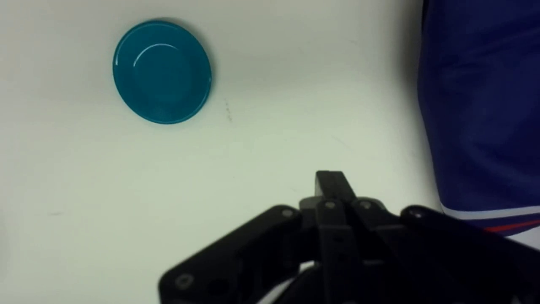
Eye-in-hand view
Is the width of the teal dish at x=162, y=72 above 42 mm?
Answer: yes
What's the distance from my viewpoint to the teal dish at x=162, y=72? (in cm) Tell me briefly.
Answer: The camera sees the teal dish at x=162, y=72 at a depth of 31.0 cm.
